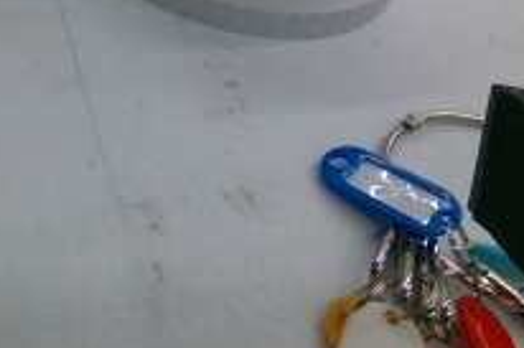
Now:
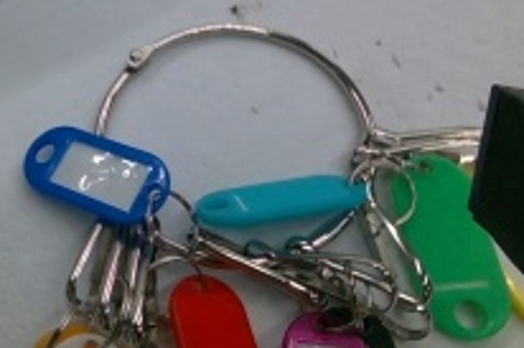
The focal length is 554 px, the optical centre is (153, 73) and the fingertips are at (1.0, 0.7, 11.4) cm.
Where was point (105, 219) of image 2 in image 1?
[398, 226]
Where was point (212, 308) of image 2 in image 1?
[495, 325]
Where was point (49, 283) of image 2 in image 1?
[338, 261]
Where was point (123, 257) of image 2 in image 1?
[416, 259]
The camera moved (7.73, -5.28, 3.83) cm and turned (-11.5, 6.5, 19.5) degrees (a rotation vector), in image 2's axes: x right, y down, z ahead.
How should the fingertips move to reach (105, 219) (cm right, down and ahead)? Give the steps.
Match in image 1: (398, 226)
Lens distortion: small
With the camera's turn undone = (398, 226) rotated by (11.5, -6.5, -19.5) degrees = (339, 35)
Parallax in x = 339 - 105 = 234 px
Pixels from centre = 339 - 153 = 186 px
Depth = (focal length · move right - pixels from centre · move ahead) / parallax = (554 · 7.73 - 186 · 3.83) / 234 = (4282.42 - 712.38) / 234 = 3570.04 / 234 = 15.3 cm
Right of the camera = (x - centre x) · depth / focal length = (105 - 153) · 15.3 / 554 = -1.3 cm
Down from the camera = (y - centre y) · depth / focal length = (219 - 73) · 15.3 / 554 = 4.0 cm
From the fingertips = (right, down, depth) - fingertips = (-1.3, 4.0, 15.3) - (1.0, 0.7, 11.4) = (-2.3, 3.3, 3.9) cm
If I closed now, would that point be between the fingertips? no
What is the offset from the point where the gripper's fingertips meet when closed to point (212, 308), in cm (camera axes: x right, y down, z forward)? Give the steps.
Match in image 1: (495, 325)
Lens distortion: small
With the camera's turn undone = (495, 325) rotated by (11.5, -6.5, -19.5) degrees = (440, 89)
Parallax in x = 440 - 212 = 228 px
Pixels from centre = 440 - 153 = 287 px
Depth = (focal length · move right - pixels from centre · move ahead) / parallax = (554 · 7.73 - 287 · 3.83) / 228 = (4282.42 - 1099.21) / 228 = 3183.21 / 228 = 14.0 cm
Right of the camera = (x - centre x) · depth / focal length = (212 - 153) · 14.0 / 554 = 1.5 cm
Down from the camera = (y - centre y) · depth / focal length = (308 - 73) · 14.0 / 554 = 5.9 cm
From the fingertips = (right, down, depth) - fingertips = (1.5, 5.9, 14.0) - (1.0, 0.7, 11.4) = (0.5, 5.2, 2.6) cm
If I closed now, would that point be between the fingertips? no
